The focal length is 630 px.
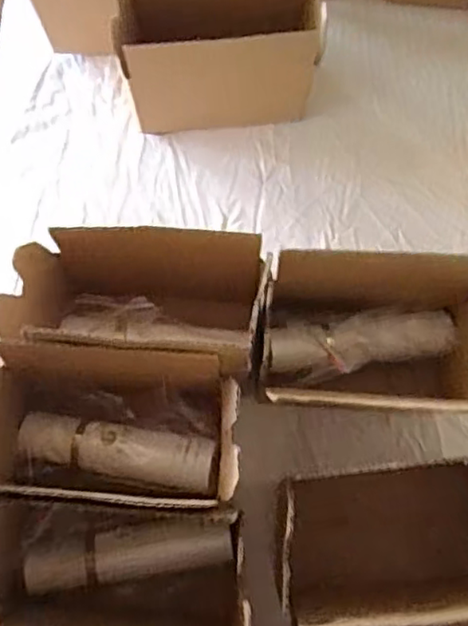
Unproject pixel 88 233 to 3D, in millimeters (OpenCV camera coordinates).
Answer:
(-118, -65, 503)

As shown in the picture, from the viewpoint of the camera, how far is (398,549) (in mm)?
564

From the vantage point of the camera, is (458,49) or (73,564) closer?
(73,564)

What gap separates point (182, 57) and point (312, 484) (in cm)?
40.7

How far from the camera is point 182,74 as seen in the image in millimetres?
578

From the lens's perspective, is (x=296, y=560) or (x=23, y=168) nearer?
(x=296, y=560)

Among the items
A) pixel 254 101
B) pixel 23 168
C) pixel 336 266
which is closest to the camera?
pixel 336 266

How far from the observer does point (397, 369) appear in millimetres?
632

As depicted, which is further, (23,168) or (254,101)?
(23,168)

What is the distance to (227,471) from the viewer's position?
0.477 meters

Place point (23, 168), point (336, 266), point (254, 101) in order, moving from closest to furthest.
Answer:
point (336, 266)
point (254, 101)
point (23, 168)

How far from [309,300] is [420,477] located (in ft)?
0.603

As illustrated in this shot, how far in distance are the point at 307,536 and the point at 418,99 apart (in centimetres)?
48.2

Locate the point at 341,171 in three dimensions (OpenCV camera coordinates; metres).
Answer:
(0.119, -0.158, 0.682)

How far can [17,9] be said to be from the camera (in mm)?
732

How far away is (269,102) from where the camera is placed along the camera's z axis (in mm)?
637

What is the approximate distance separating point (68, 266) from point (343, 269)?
237 millimetres

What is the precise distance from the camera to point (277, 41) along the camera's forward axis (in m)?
0.542

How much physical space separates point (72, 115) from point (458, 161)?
17.50 inches

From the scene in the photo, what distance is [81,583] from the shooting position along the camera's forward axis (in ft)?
1.795

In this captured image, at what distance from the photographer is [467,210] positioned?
0.669 metres

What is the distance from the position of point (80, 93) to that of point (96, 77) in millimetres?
26

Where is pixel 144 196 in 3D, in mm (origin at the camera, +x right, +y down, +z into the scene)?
(-98, -128, 675)
